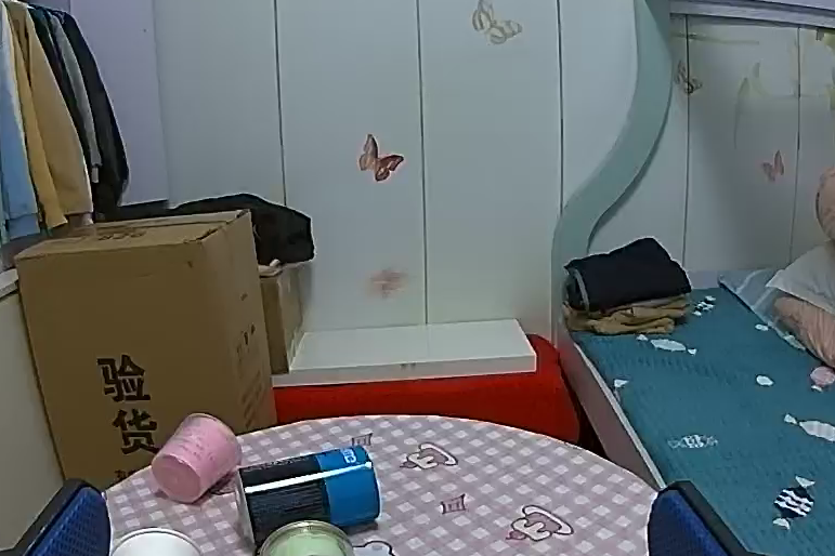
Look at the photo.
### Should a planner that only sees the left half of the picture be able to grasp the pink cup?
yes

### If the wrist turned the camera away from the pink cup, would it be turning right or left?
right

